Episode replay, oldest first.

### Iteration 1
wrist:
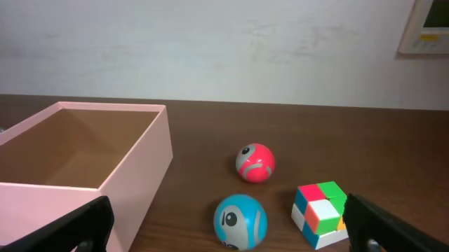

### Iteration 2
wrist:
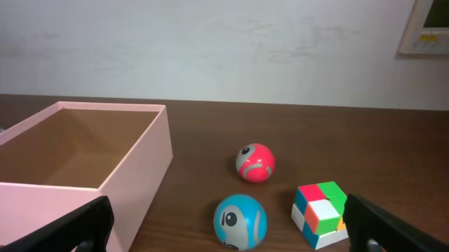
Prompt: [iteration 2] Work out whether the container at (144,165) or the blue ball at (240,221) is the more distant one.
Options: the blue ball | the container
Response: the container

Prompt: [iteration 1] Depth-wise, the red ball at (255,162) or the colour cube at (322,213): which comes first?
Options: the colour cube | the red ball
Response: the colour cube

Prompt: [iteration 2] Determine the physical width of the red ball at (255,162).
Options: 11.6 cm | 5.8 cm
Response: 5.8 cm

